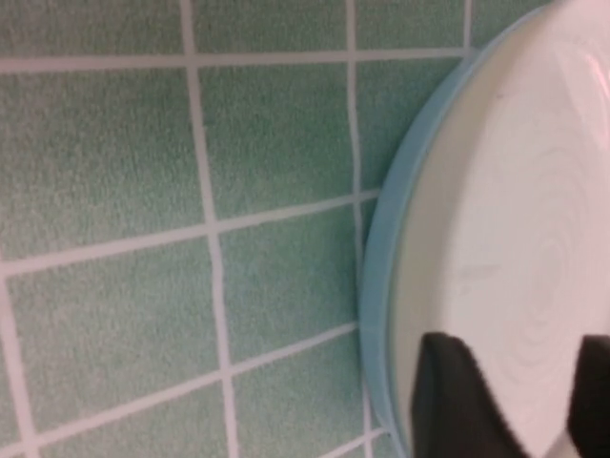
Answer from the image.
Comparing how far the surface at (309, 85) and the surface at (431, 430) are from the camera, the nearer is the surface at (431, 430).
Comparing how far the surface at (50, 326) and the surface at (339, 22) are from the camera, the nearer is the surface at (50, 326).
The depth at the surface at (319, 70) is 18.2 centimeters.
The distance from the camera to the surface at (363, 27) comes out to 18.8 centimeters.
The estimated depth of the surface at (421, 21) from the camera is 19.7 centimeters.
The distance separating the surface at (50, 326) and the surface at (421, 21) is roughly 14.9 centimeters.
